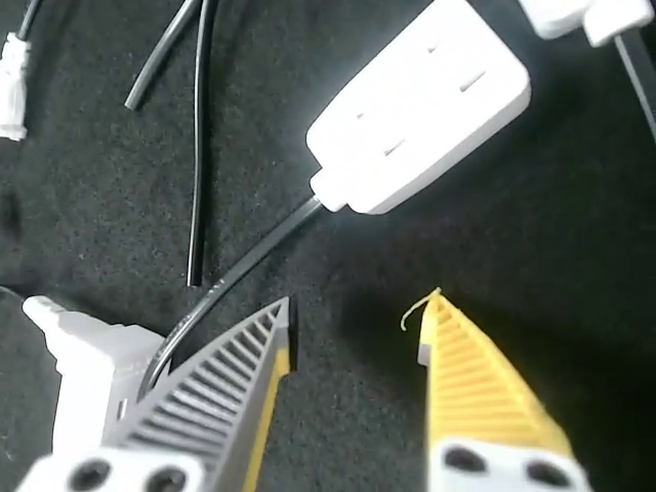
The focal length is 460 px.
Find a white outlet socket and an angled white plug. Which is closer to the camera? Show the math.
White outlet socket: at (421, 113), depth ≈ 12.3 cm
Angled white plug: at (83, 347), depth ≈ 18.0 cm
Comparison: 12.3 < 18.0
Closer to the camera: white outlet socket
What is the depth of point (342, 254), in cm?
15.7
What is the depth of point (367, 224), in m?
0.152
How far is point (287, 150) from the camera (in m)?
0.166
